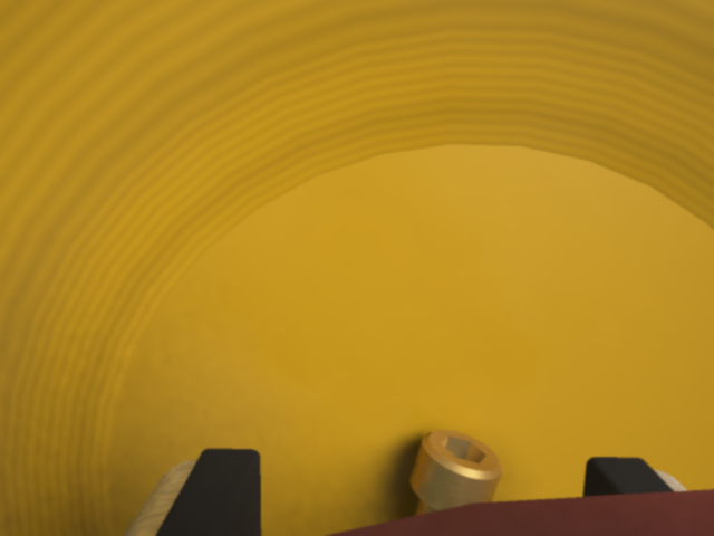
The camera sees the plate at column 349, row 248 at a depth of 103 mm.
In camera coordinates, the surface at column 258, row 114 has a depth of 94 mm.
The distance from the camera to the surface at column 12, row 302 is 99 mm.
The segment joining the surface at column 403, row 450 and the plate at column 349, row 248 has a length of 43 mm.
